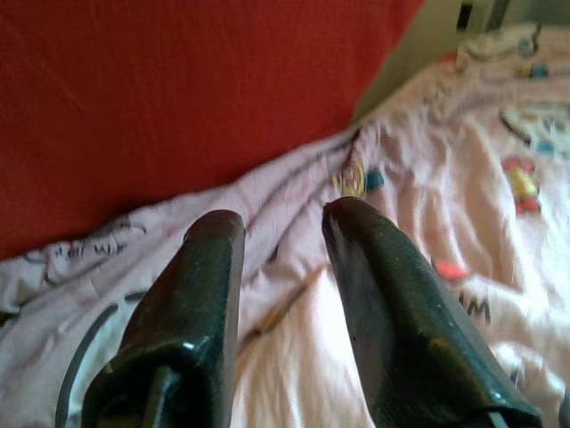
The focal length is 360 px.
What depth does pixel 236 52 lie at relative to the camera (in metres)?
0.342

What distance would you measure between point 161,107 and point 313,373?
26.9cm

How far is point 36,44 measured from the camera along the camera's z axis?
237mm

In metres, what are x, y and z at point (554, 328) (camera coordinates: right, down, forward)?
(0.219, 0.091, 0.279)

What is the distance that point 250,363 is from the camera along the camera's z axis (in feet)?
0.941

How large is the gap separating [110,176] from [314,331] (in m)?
0.260

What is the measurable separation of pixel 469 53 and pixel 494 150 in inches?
17.19

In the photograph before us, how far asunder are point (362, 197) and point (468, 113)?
31.8 cm

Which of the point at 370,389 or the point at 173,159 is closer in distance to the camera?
the point at 370,389

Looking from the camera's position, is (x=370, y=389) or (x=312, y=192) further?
(x=312, y=192)

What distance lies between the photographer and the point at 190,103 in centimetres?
35.6

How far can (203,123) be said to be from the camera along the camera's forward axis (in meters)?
0.391

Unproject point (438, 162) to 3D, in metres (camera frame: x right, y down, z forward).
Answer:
(0.252, -0.080, 0.560)

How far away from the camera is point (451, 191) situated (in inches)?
20.05

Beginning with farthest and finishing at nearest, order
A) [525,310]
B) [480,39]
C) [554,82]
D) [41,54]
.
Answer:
[480,39], [554,82], [525,310], [41,54]

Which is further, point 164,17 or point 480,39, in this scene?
point 480,39

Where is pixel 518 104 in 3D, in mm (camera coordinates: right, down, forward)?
(462, -209, 676)

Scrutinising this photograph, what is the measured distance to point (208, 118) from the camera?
388mm

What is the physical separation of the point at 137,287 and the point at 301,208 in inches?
8.95

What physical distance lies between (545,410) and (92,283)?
40.3 centimetres

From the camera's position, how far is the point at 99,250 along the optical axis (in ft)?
1.272

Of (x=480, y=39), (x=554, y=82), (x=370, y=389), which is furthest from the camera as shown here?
(x=480, y=39)

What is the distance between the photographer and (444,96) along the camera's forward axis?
0.703 meters
